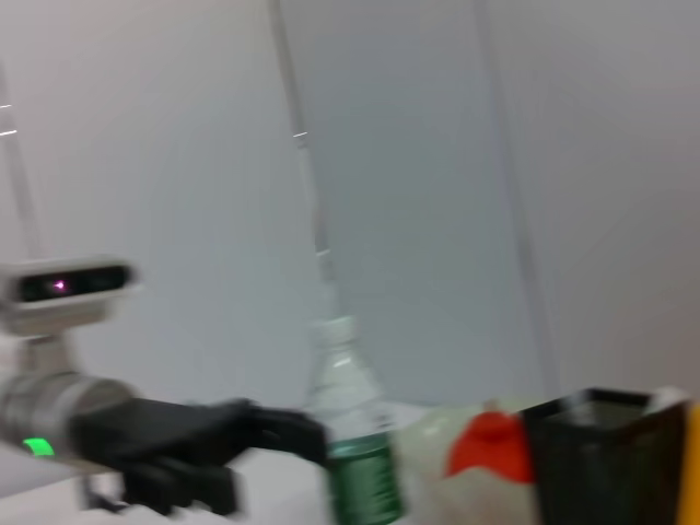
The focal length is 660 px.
How far away does the pen holder at (607, 455) sit from the point where this was shot in centimetres? 35.6
How far away does the spot at (86, 184) sit from the point where this was shot in centimetres? 84.7
How far away does the spot at (529, 393) sit from the point where this was shot in centimetres? 73.4
How far away does the spot at (447, 483) sit from the point where this was shot in centimetres? 48.1
How far away does the spot at (386, 206) sit from the point where this was shot in centimetres? 87.1
How far away does the spot at (456, 114) sit from the point where this was shot in centimetres? 73.5
Find the depth of the spot at (68, 194). Use centimetres. 83.5
How far into the scene is the spot at (548, 498), counting from the camera in centimetres? 39.8
